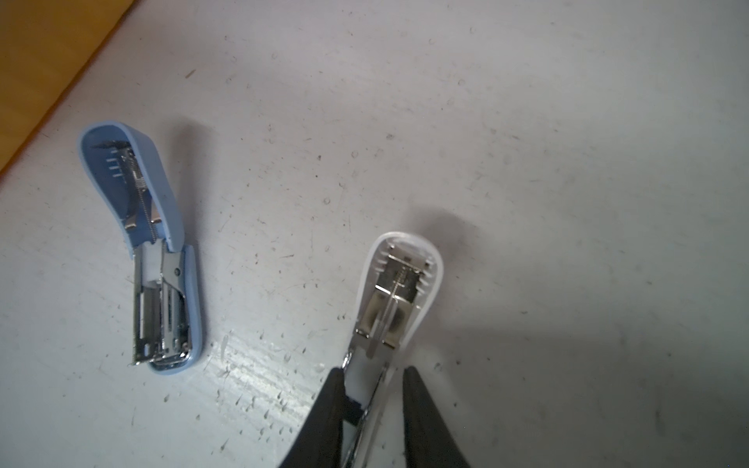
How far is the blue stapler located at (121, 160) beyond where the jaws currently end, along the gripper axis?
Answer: 6.6 cm.
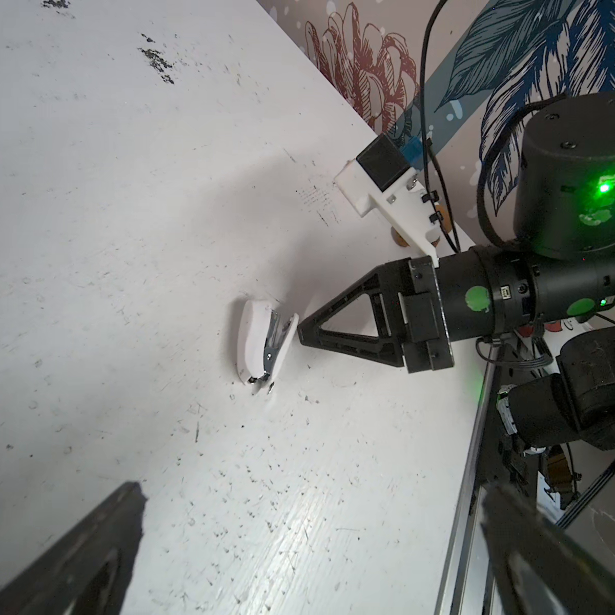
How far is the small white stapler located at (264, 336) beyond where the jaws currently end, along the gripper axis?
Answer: 16.6 cm.
